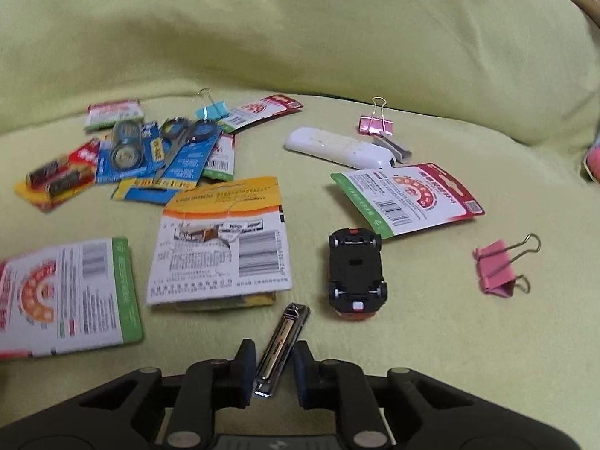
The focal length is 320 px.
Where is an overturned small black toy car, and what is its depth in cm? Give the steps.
Pixel: (356, 271)
Endpoints: (328, 271), (382, 271)
Span in pixels = 382 - 328 = 54 px
True span ≈ 3.1 cm
Depth = focal length × true span / span in pixels = 320 × 3.1 / 54 = 18.4 cm
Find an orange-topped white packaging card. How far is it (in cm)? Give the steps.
Pixel: (221, 245)
Endpoints: (155, 249), (287, 238)
Span in pixels = √((287 - 155)² + (249 - 238)²) = 132 px
True span ≈ 7.7 cm
Depth = focal length × true span / span in pixels = 320 × 7.7 / 132 = 18.7 cm
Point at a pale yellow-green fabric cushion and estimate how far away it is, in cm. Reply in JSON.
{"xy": [413, 62], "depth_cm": 43.4}
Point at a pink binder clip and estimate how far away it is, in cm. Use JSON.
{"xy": [499, 267], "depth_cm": 19.8}
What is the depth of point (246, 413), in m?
0.135
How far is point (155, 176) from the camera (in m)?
0.260
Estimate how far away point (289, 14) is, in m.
0.376
